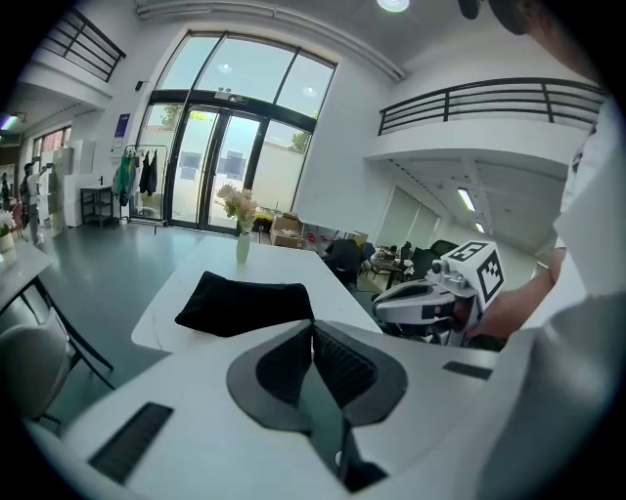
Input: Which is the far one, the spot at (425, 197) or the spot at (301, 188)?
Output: the spot at (425, 197)
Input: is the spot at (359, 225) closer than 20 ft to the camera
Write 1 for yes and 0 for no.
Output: 1
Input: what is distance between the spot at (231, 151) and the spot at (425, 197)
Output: 18.3 ft
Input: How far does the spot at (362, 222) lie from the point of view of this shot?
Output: 11.6 ft
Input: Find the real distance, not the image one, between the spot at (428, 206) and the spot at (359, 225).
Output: 10.0 ft
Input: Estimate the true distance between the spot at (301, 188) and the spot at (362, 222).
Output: 5.6 ft
